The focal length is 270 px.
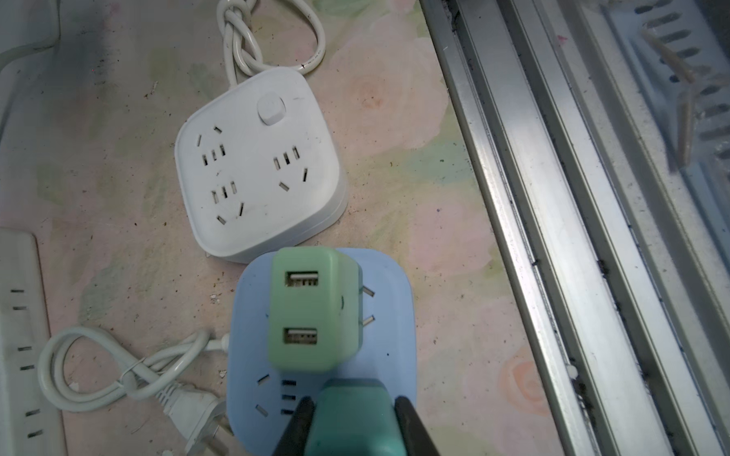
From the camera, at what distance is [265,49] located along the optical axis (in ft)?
0.728

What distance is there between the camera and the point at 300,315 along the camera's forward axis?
91 mm

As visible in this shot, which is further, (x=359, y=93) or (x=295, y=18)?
(x=295, y=18)

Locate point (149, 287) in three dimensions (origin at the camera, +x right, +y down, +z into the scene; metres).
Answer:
(-0.159, 0.041, 0.191)

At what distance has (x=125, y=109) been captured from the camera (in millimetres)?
236

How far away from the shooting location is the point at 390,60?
0.200 metres

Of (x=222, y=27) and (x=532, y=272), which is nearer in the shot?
(x=532, y=272)

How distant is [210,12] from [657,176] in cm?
33.3

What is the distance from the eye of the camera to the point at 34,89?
264 mm

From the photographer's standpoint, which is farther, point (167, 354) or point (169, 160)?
point (169, 160)

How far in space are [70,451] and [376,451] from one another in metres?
0.259

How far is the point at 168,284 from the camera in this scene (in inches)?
7.46

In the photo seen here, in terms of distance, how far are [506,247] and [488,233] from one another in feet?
0.038

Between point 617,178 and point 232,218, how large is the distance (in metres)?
0.215

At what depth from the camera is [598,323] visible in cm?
14.4

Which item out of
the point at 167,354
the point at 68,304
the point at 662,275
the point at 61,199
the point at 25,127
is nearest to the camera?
the point at 662,275

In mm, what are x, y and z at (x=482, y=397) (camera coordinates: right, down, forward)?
(62, 85, 143)

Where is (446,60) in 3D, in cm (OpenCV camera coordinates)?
(5.3, -10.3, 19.3)

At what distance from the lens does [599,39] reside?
177mm

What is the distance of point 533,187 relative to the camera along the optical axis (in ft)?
0.543

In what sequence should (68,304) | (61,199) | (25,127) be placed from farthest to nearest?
(25,127) → (61,199) → (68,304)

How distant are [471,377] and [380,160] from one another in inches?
5.15

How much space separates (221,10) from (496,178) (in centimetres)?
22.2
